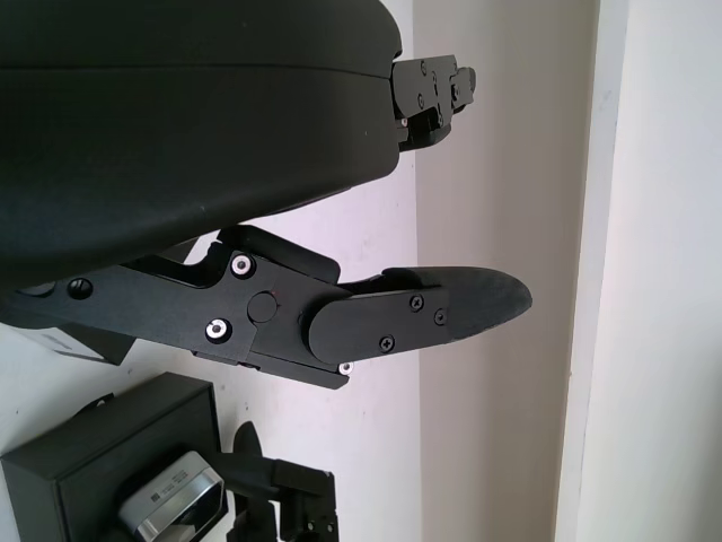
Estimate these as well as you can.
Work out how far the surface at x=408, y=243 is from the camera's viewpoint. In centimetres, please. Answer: 64.0 centimetres
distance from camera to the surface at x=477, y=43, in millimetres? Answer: 568 millimetres
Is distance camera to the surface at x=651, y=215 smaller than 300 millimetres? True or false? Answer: false
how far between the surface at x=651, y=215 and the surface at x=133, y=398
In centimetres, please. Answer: 59.8 centimetres
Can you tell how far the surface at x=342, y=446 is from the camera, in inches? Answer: 19.3 inches
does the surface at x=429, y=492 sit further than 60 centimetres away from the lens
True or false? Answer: true
